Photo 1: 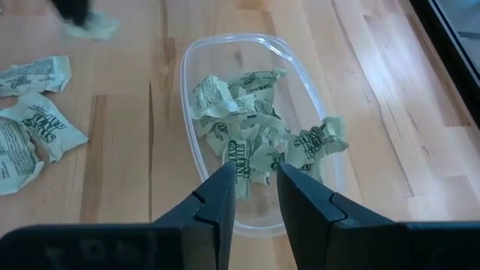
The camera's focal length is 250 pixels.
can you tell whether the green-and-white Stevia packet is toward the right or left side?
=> left
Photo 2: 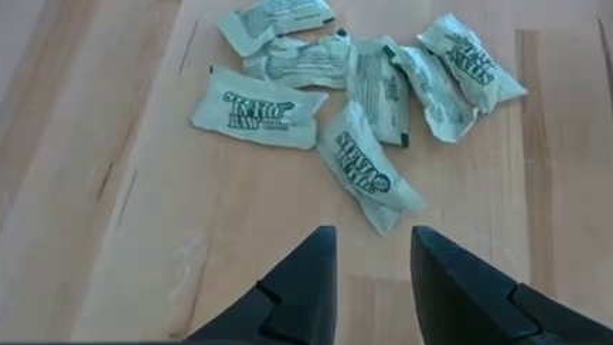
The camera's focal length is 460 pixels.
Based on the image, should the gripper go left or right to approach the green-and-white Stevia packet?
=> right
